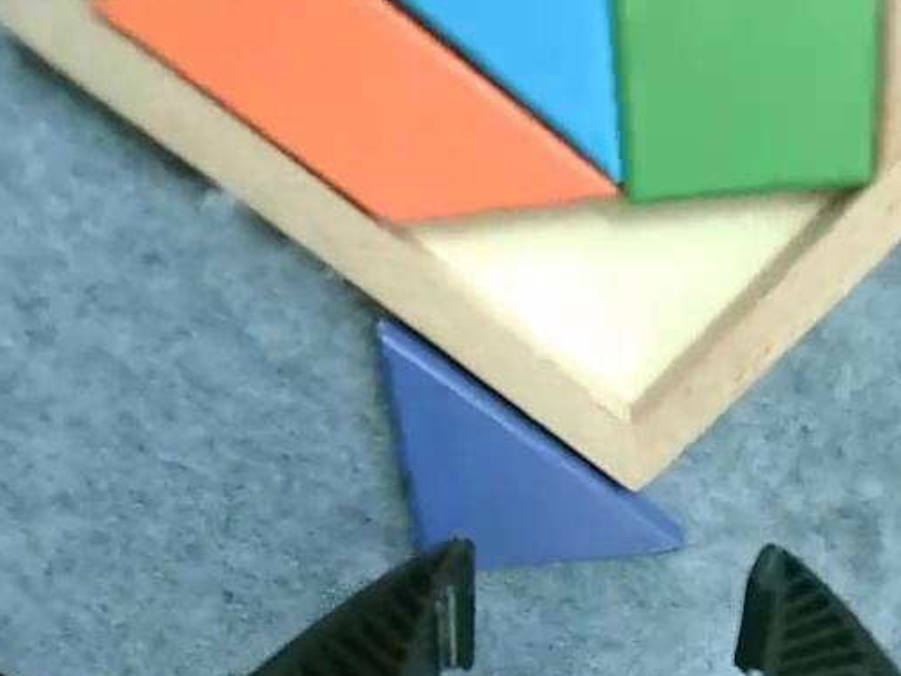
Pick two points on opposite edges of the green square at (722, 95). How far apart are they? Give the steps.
True size ~ 3.5 cm
Edges: (620, 95), (878, 95)
Size in pixels = 878 - 620 = 258 px
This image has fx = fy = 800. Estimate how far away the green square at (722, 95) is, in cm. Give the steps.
Distance = focal length * true size / size in pixels = 800 * 3.5 / 258 = 10.9 cm
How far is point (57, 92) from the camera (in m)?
0.121
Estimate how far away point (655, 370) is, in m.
0.134
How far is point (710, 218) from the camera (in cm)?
12.4
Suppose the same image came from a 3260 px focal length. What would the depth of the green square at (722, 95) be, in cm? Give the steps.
Distance = focal length * true size / size in pixels = 3260 * 3.5 / 258 = 44.2 cm
